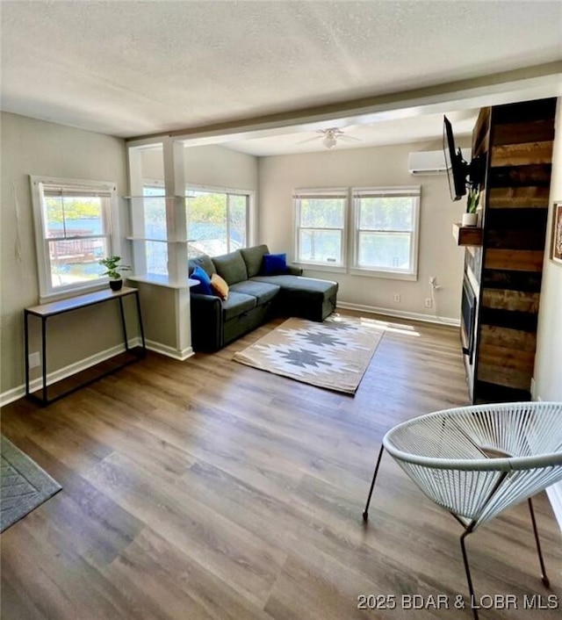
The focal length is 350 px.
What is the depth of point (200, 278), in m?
4.07
